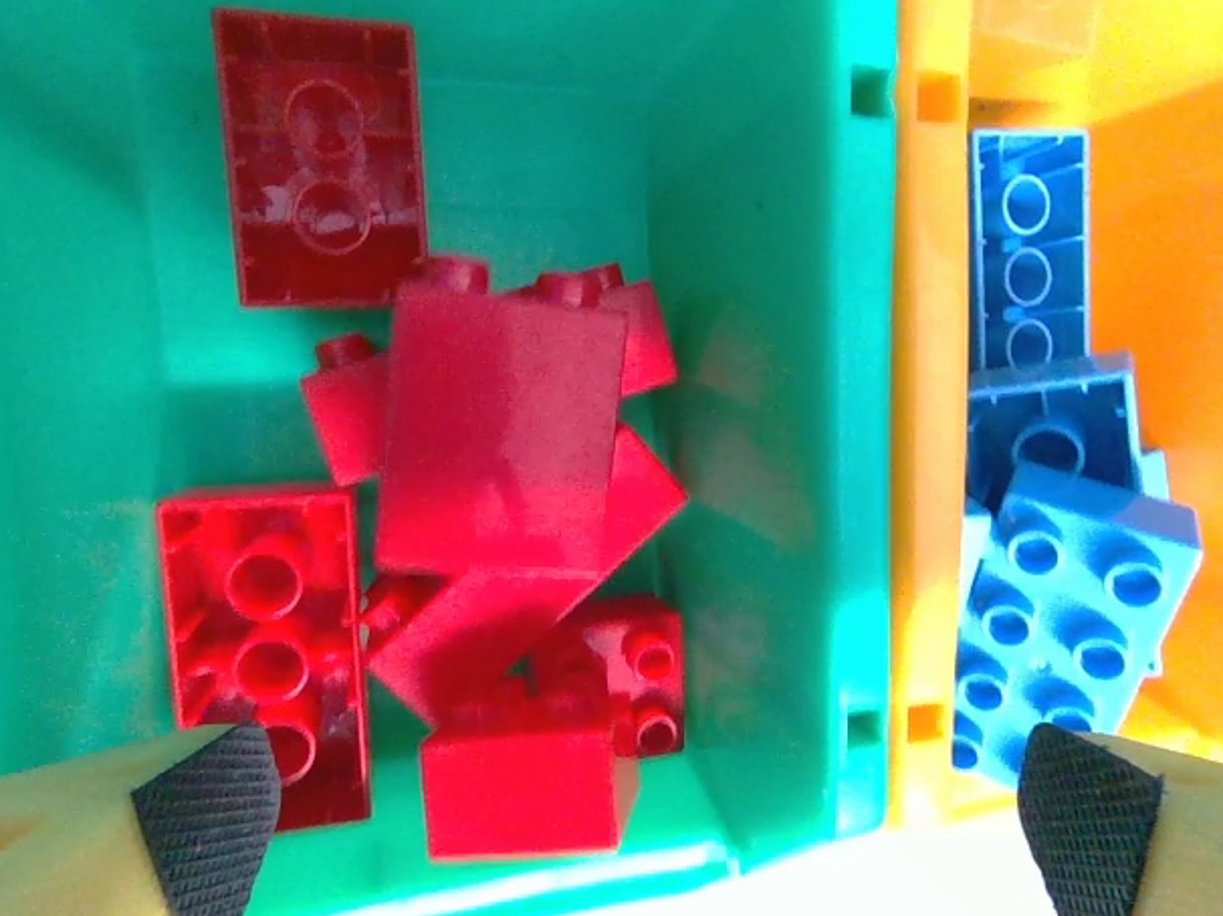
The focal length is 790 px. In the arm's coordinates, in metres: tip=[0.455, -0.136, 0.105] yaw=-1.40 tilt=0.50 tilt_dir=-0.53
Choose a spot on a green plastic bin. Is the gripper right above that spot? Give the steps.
Green plastic bin: pixel (780, 243)
Going straight down, the gripper lands at: (550, 637)
Error right in the image ≈ 0.030 m
Error up in the image ≈ 0.068 m
Image right, in the arm's axes = (cos(yaw), sin(yaw)) = (cos(-1.40), sin(-1.40)) = (0.170, -0.985)
Image up, in the arm's axes = (-sin(yaw), cos(yaw)) = (0.985, 0.170)
Move = error right × image right + error up × image up = 0.030 × (0.170, -0.985) + 0.068 × (0.985, 0.170) = (0.072, -0.018) m
New position = tip + move = (0.455, -0.136) + (0.072, -0.018) = (0.527, -0.154) m
Distance to move = √(0.072² + (-0.018)²) = 0.074 m
Lined up (within 0.02 m)? 0.074 ≥ 0.02, so no
